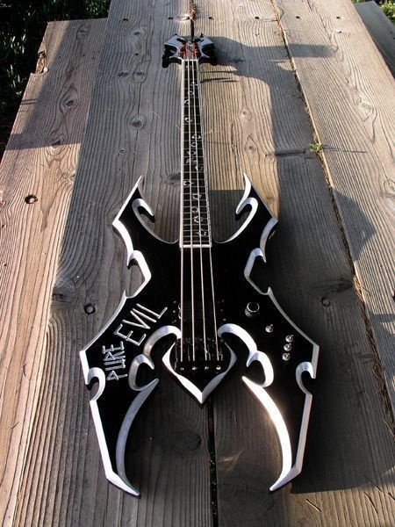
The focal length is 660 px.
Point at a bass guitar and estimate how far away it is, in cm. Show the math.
Location: (199, 306)
Edge pixels: (136, 492), (185, 39)
Span in pixels = √((185 − 136)² + (492 − 39)²) = 456 px
True span ≈ 86.8 cm
Depth = focal length × true span / span in pixels = 660 × 86.8 / 456 = 125.6 cm
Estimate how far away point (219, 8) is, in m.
1.911
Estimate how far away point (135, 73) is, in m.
1.727
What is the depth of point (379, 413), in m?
1.231
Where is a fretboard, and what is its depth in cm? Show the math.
Location: (192, 164)
Edge pixels: (189, 61), (196, 247)
Span in pixels = √((196 − 189)² + (247 − 61)²) = 186 px
True span ≈ 40.8 cm
Depth = focal length × true span / span in pixels = 660 × 40.8 / 186 = 144.8 cm
